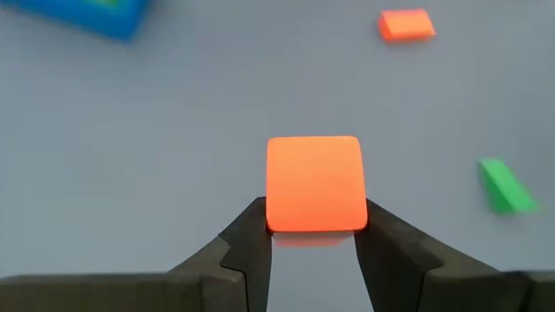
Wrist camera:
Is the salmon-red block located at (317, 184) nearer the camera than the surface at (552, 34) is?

Yes

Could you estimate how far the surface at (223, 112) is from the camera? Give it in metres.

Approx. 0.284 m

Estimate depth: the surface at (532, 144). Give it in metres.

Approx. 0.347 m

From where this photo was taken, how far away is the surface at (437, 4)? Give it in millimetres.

Approx. 376 mm

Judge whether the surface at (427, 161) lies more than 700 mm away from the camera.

No

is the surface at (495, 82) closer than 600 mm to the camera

Yes

